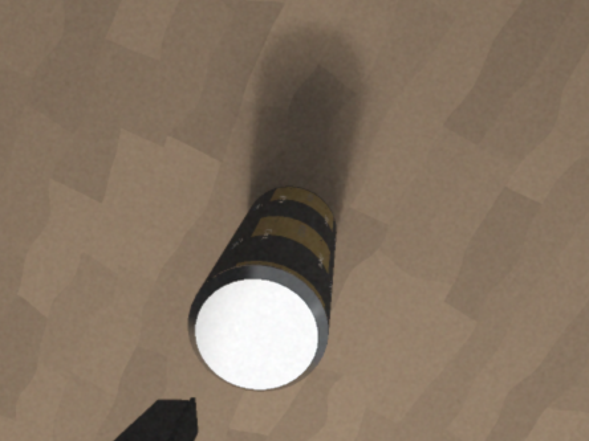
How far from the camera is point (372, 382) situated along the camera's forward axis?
1.203 feet

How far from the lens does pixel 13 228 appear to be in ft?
1.176

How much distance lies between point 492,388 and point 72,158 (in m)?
0.292

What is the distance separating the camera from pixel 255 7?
0.310 m

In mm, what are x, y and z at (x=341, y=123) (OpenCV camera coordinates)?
(26, -53, 322)

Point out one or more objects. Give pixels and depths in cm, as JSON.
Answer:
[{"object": "can", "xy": [268, 294], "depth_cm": 20.9}]

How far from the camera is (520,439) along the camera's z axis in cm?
36.9

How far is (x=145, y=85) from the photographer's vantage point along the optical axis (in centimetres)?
32.7

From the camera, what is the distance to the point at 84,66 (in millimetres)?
327

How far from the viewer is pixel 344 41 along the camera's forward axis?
0.310 meters

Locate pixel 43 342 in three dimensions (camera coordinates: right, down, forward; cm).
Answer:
(-15.8, 7.8, 37.9)

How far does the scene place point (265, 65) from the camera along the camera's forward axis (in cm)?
31.7
